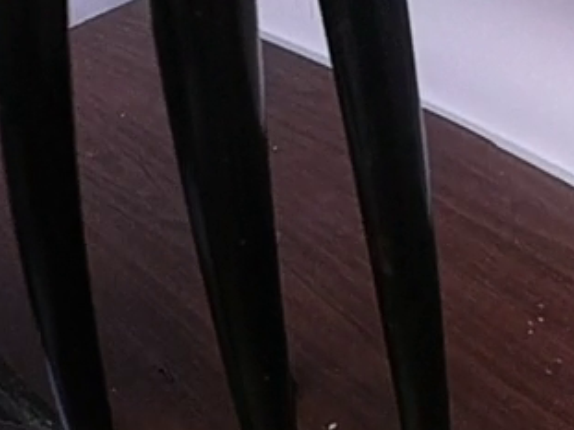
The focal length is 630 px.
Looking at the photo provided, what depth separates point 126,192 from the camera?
1.606 ft

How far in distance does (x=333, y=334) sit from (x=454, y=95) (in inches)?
11.28

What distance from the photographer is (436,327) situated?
13.1cm

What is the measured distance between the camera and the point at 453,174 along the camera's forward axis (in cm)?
48.8

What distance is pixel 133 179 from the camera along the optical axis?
50.1 centimetres

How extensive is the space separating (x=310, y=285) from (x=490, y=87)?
10.03 inches

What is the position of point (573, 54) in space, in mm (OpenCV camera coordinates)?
(223, -131, 449)

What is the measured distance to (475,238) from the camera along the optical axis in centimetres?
43.4

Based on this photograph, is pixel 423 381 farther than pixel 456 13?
No

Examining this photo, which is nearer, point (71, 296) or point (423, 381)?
point (71, 296)

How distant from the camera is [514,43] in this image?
1.588ft

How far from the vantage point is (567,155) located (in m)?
0.50

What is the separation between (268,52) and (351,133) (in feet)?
1.86

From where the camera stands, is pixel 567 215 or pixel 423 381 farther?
pixel 567 215

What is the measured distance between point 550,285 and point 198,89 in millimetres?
359

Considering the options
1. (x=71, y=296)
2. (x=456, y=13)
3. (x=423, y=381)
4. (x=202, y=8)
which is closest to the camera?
(x=202, y=8)

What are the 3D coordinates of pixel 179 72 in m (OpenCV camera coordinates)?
(-0.018, -0.024, 0.102)

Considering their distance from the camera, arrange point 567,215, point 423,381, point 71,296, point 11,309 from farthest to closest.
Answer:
1. point 567,215
2. point 11,309
3. point 423,381
4. point 71,296

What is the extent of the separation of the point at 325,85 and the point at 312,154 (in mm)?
109

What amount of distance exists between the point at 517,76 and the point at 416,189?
0.44 m

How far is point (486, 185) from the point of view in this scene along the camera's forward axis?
47.7 cm

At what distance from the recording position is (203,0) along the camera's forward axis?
0.09 m

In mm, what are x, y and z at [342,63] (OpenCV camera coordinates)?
(8, -24, 96)
